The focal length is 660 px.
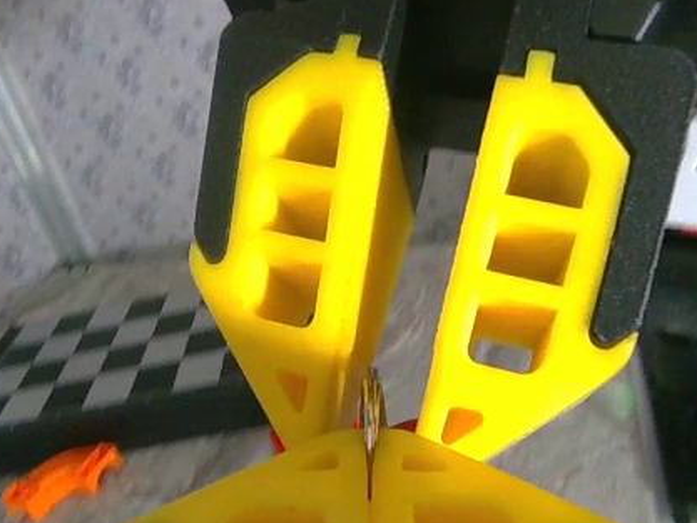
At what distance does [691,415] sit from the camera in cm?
43.5

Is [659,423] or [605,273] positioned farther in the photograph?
[659,423]

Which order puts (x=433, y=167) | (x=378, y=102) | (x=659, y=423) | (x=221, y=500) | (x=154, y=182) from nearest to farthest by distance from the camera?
(x=221, y=500) → (x=378, y=102) → (x=659, y=423) → (x=433, y=167) → (x=154, y=182)

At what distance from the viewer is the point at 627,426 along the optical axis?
0.461 m

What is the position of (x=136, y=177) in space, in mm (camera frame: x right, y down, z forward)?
(-288, -114, 887)

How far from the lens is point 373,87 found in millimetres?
95

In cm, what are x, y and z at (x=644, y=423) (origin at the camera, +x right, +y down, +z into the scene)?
(20.7, 11.3, 46.1)

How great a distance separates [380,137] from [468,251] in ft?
0.073

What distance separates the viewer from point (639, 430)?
0.456 meters

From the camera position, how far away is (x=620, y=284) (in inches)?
3.40

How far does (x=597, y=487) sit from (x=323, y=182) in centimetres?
40.0

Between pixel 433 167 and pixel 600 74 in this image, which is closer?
pixel 600 74

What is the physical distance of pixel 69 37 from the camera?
31.31 inches

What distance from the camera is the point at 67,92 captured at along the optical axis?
2.749ft

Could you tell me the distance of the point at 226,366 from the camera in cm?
55.6

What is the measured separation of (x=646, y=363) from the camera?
0.471 meters

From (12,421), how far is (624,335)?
58.2 centimetres

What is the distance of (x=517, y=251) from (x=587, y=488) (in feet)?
1.265

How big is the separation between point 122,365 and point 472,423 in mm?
551

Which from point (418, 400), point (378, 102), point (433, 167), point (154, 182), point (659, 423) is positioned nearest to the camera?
point (378, 102)

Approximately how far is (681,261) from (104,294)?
2.163 feet

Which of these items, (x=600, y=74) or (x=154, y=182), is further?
(x=154, y=182)

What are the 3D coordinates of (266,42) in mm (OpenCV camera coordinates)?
(-13, -34, 99)
